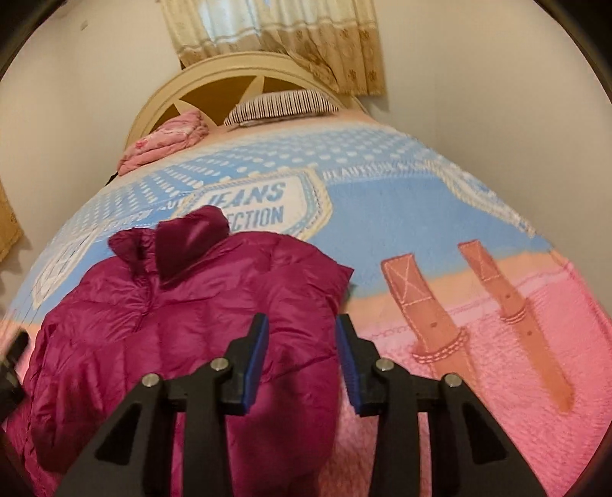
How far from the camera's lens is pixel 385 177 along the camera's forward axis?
0.453m

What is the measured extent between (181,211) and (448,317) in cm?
51.3

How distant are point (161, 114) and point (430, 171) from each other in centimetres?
173.3

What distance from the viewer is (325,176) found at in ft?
1.594

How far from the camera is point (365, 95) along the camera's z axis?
4.367 feet

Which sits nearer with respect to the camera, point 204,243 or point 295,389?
point 295,389

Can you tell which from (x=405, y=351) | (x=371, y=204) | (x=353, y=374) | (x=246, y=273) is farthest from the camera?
(x=371, y=204)

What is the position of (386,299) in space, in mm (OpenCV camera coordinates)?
(93, 41, 239)

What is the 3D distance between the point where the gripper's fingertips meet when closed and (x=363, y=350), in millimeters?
50

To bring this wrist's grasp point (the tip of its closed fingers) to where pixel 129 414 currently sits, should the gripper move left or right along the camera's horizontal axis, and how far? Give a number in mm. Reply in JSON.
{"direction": "left", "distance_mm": 52}

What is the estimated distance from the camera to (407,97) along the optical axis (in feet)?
4.291

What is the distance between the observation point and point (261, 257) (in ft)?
0.810

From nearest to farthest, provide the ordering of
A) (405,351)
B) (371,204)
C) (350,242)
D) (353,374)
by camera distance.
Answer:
(353,374) < (405,351) < (350,242) < (371,204)

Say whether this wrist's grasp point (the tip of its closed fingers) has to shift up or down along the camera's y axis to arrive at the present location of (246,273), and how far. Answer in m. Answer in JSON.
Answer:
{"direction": "up", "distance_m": 0.025}

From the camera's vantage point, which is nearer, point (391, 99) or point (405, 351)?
point (405, 351)

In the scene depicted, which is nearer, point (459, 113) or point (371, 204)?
point (371, 204)

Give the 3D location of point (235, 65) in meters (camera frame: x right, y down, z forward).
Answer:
(-0.418, -1.290, 1.095)

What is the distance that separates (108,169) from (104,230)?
1.605 meters

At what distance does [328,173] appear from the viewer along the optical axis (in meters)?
0.495

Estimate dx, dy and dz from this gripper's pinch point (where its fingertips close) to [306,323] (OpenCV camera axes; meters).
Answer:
(0.004, 0.009, 0.043)

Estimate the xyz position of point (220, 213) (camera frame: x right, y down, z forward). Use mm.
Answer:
(-99, -61, 277)

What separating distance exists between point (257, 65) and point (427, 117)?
1325mm

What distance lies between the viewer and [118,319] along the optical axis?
219mm

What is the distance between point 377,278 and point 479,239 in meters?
0.192

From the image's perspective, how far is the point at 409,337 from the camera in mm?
199

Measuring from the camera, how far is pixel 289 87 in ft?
4.045

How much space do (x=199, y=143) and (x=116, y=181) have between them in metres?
0.524
